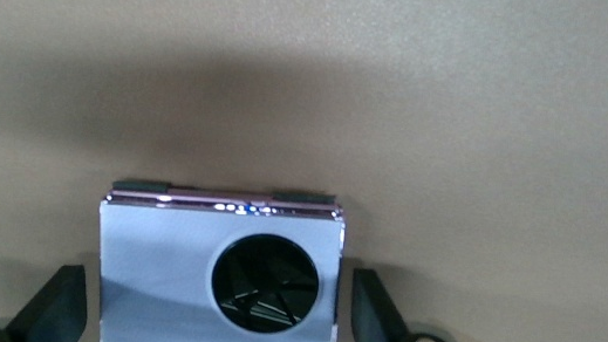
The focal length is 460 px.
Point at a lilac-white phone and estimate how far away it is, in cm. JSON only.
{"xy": [221, 299], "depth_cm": 13.5}
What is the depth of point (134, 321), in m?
0.138
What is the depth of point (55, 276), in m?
0.138
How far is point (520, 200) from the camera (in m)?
0.144
